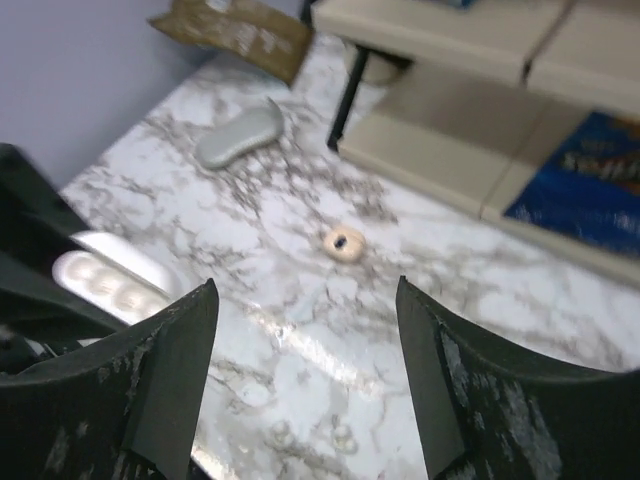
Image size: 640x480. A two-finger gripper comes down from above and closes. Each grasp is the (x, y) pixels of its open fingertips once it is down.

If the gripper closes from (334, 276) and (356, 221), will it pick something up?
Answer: Yes

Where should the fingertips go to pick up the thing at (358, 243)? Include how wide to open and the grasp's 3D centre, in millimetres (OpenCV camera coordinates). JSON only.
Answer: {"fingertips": [[318, 254], [372, 241]], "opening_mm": 75, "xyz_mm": [30, 8, 526]}

